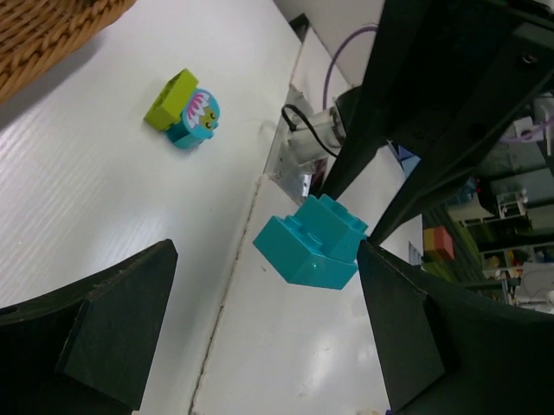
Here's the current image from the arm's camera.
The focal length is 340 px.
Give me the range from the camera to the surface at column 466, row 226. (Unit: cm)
502.0
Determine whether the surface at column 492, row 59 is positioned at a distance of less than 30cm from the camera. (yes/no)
Yes
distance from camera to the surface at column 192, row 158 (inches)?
14.5
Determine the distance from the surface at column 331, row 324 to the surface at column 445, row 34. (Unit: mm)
416
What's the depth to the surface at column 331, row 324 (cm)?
49.2
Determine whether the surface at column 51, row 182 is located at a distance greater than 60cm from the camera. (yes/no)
No
